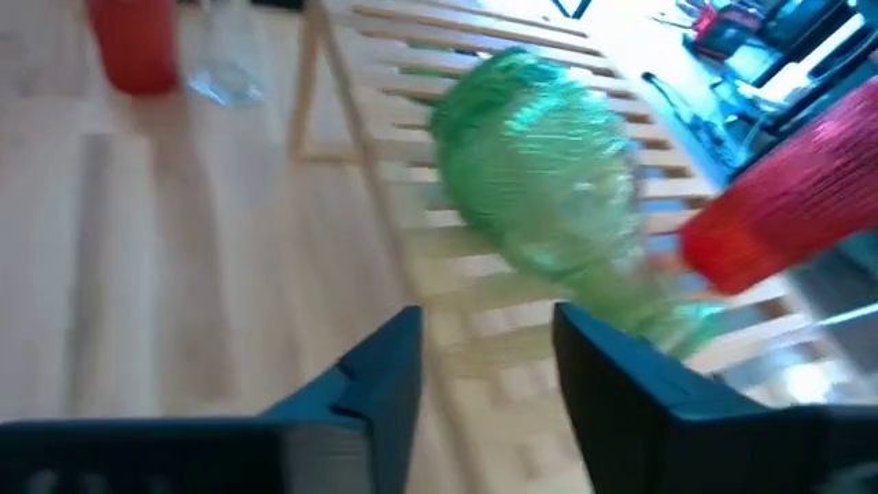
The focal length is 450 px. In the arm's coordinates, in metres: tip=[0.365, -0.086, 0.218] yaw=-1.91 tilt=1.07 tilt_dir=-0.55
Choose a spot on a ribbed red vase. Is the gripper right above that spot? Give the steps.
Ribbed red vase: pixel (800, 201)
Going straight down, the gripper lands at: (335, 489)
Error right in the image: about 0.168 m
Error up in the image: about 0.096 m
Image right, in the arm's axes = (cos(yaw), sin(yaw)) = (cos(-1.91), sin(-1.91)) = (-0.333, -0.943)
Image up, in the arm's axes = (-sin(yaw), cos(yaw)) = (0.943, -0.333)
Move = error right * image right + error up * image up = 0.168 * (-0.333, -0.943) + 0.096 * (0.943, -0.333) = (0.035, -0.190) m
Target = tip + move = (0.365, -0.086) + (0.035, -0.190) = (0.400, -0.276) m
Length of the move = sqrt(0.035^2 + (-0.190)^2) = 0.193 m
Lined up (within 0.02 m)? 0.193 >= 0.02, so no
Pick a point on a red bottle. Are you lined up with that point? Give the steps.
Red bottle: pixel (132, 22)
Going straight down, the gripper lands at: (335, 489)
Error right in the image: about -0.219 m
Error up in the image: about 0.297 m
Image right, in the arm's axes = (cos(yaw), sin(yaw)) = (cos(-1.91), sin(-1.91)) = (-0.333, -0.943)
Image up, in the arm's axes = (-sin(yaw), cos(yaw)) = (0.943, -0.333)
Move = error right * image right + error up * image up = -0.219 * (-0.333, -0.943) + 0.297 * (0.943, -0.333) = (0.353, 0.108) m
Target = tip + move = (0.365, -0.086) + (0.353, 0.108) = (0.718, 0.022) m
Length of the move = sqrt(0.353^2 + 0.108^2) = 0.369 m
Lined up (within 0.02 m)? 0.369 >= 0.02, so no
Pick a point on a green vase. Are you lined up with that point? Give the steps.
Green vase: pixel (538, 170)
Going straight down, the gripper lands at: (335, 489)
Error right in the image: about 0.018 m
Error up in the image: about 0.057 m
Image right, in the arm's axes = (cos(yaw), sin(yaw)) = (cos(-1.91), sin(-1.91)) = (-0.333, -0.943)
Image up, in the arm's axes = (-sin(yaw), cos(yaw)) = (0.943, -0.333)
Move = error right * image right + error up * image up = 0.018 * (-0.333, -0.943) + 0.057 * (0.943, -0.333) = (0.048, -0.036) m
Target = tip + move = (0.365, -0.086) + (0.048, -0.036) = (0.413, -0.122) m
Length of the move = sqrt(0.048^2 + (-0.036)^2) = 0.060 m
Lined up (within 0.02 m)? 0.060 >= 0.02, so no
